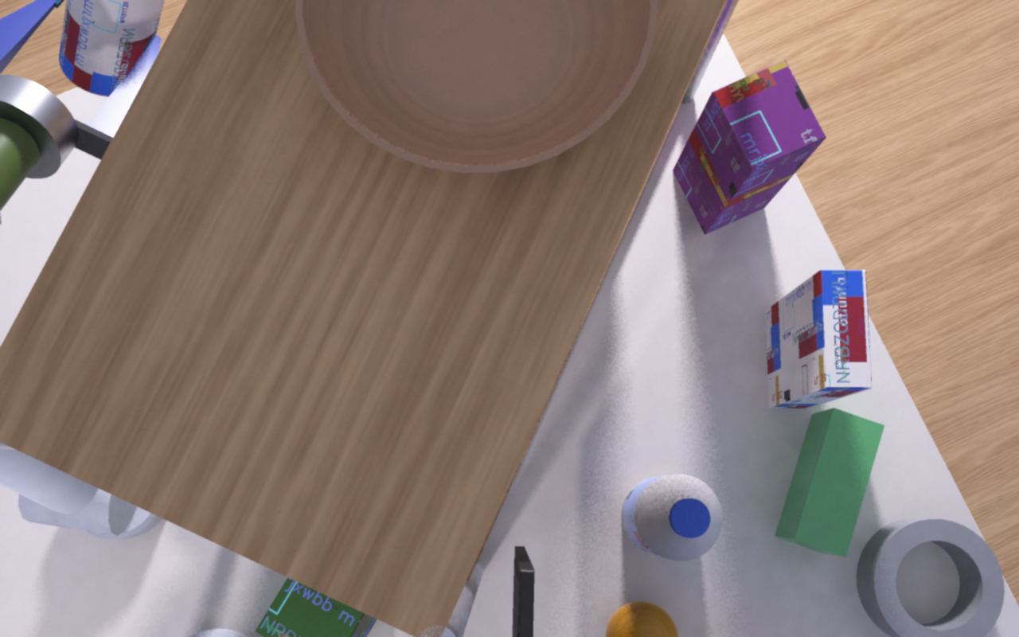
Looking at the bottle located at <673, 517> and the spot at pixel <579, 351>, the one further back is the spot at pixel <579, 351>.
The distance from the camera to the spot at pixel <892, 345> exceeds that to the box located at <819, 341> by 1.112 m.
As for the block located at <829, 482> and the spot at pixel <259, 536>, the farther away is the block located at <829, 482>.
In this image, the depth of the spot at pixel <5, 28> is roughly 0.743 m.
The direct distance between the bottle located at <673, 517> and the spot at pixel <5, 28> works out to 0.599 m.
The Euclidean distance from the box located at <819, 341> to the block located at <829, 482> measures 0.152 m.
The distance between the lens and the spot at pixel <576, 147> is 0.474 m.
